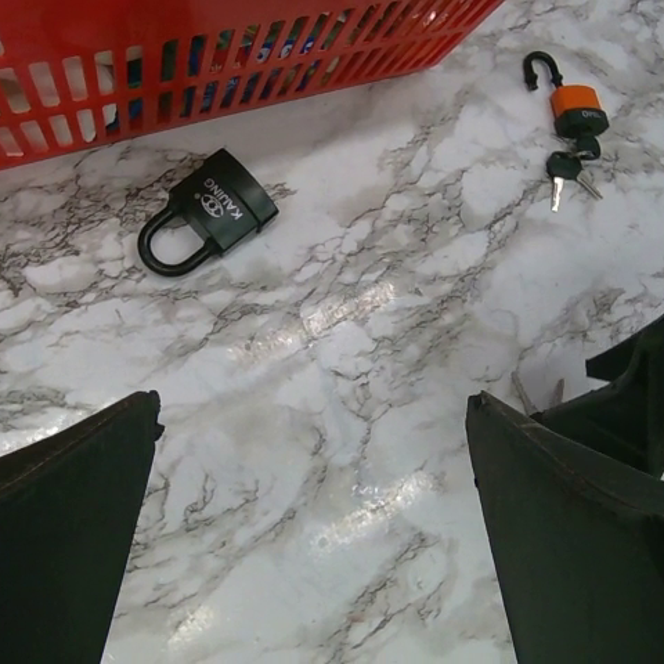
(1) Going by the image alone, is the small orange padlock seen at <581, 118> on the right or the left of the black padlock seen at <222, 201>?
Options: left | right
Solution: right
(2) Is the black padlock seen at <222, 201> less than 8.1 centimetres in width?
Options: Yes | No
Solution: Yes
